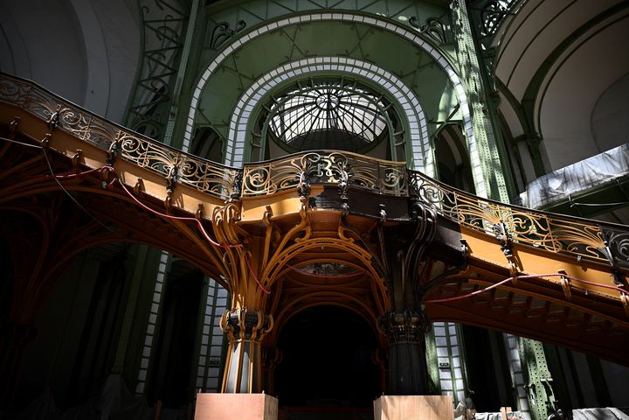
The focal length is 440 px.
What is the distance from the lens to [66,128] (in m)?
7.38

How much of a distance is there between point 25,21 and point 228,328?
1040 centimetres

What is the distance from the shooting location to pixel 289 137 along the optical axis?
74.9ft

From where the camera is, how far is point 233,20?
14.7m

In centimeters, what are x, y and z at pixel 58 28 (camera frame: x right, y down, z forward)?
(-706, -501, 1227)

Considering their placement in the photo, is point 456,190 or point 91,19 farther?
point 91,19

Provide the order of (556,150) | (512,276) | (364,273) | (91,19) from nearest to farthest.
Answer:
(512,276) < (364,273) < (91,19) < (556,150)

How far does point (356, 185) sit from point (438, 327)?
535 centimetres

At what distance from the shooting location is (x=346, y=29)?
47.4 feet

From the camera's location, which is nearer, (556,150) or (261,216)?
(261,216)

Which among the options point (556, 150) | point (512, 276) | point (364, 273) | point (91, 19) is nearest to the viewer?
point (512, 276)

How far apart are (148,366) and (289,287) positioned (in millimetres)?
3451

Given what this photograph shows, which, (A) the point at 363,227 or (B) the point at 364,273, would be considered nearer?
(A) the point at 363,227

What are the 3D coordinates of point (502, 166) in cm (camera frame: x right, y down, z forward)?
(471, -108, 1112)

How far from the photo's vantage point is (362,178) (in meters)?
7.39

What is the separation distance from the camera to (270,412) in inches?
249

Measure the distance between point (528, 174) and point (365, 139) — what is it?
9090 mm

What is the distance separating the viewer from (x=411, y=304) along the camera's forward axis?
22.4ft

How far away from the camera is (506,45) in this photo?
46.4ft

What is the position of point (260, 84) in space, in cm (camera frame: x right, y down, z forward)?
(-177, -412, 1460)

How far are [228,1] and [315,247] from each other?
10.8 m

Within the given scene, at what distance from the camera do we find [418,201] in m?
7.04

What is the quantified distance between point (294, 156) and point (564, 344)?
610 cm
